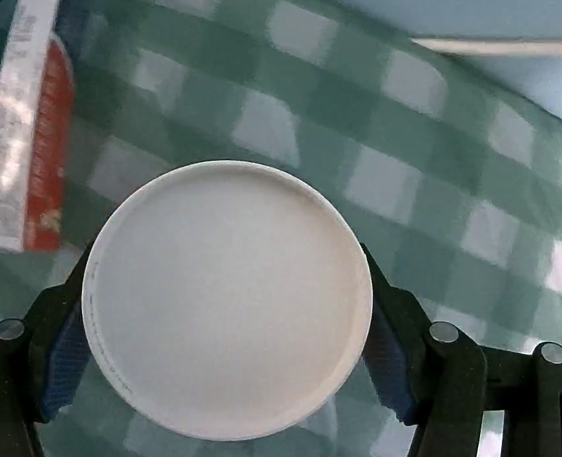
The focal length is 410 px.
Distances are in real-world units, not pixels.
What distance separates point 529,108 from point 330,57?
6.03 inches

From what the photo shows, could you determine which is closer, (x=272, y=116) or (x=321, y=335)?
(x=321, y=335)

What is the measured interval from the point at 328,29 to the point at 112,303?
215 millimetres

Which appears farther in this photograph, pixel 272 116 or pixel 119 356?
pixel 272 116

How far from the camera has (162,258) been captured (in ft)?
0.311

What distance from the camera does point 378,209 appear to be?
23.9cm

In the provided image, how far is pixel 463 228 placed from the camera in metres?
0.245

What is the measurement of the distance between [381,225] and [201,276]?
164mm

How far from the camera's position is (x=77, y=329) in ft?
0.285

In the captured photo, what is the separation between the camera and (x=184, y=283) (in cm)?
9.5

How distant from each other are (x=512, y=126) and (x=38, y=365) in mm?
291

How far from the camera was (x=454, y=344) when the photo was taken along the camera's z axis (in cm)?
8.2

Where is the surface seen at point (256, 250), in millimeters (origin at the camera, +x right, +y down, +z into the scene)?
(-6, 5, 98)

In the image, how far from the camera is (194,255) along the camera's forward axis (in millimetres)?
96

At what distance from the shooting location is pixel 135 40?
224 mm

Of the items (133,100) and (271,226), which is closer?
(271,226)

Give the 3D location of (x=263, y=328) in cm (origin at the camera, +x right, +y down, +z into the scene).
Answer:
(-0.4, 2.4, 9.5)

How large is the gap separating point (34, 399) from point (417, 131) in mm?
242

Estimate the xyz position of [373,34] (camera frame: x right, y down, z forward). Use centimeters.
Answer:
(6.3, -12.2, 23.6)

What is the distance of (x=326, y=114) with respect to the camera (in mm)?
236

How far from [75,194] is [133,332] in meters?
0.163
